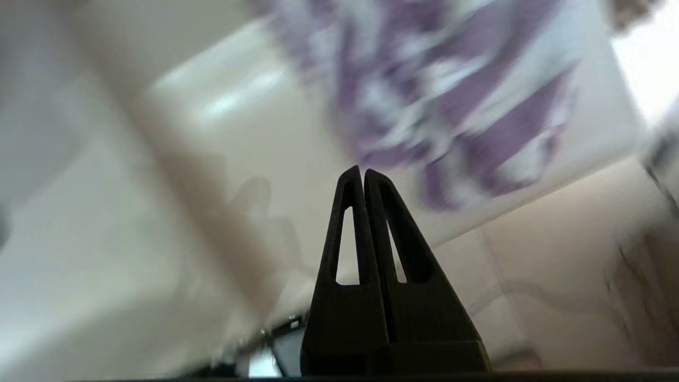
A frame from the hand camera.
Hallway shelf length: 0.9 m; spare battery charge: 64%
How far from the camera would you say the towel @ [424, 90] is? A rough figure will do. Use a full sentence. The towel @ [424, 90] sits 10 inches from the camera.
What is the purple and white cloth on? The cloth is on a shiny, pale surface.
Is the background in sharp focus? No, it's blurry
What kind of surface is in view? A smooth, glossy, pale surface
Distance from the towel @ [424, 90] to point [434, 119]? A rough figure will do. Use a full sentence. Measured in 3D, the distance from point [434, 119] to the towel @ [424, 90] is 1 inch.
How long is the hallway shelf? 0.9 m
